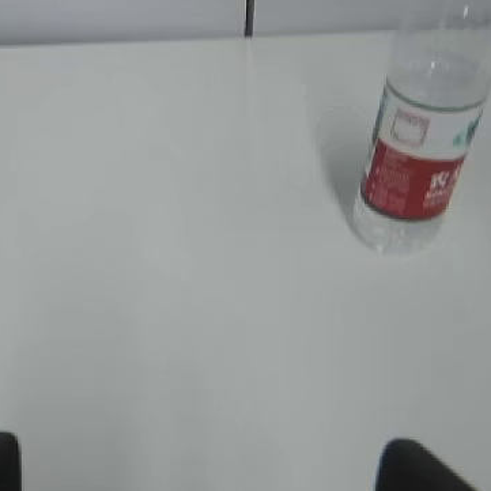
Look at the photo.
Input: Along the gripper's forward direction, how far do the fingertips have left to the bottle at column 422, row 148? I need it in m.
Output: around 0.317 m
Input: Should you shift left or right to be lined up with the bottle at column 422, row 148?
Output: right
